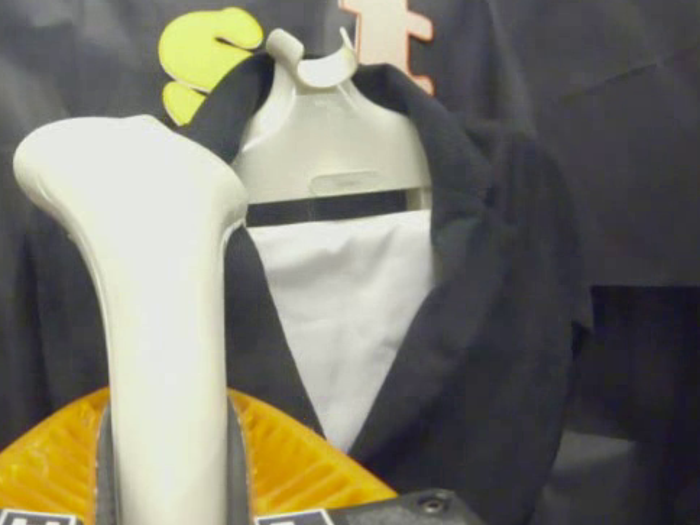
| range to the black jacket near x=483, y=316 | 278 mm |
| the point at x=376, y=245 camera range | 281 mm |
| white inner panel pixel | x=346, y=316 |
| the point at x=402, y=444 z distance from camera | 266 mm |
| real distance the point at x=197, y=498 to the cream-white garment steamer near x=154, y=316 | 58 mm |
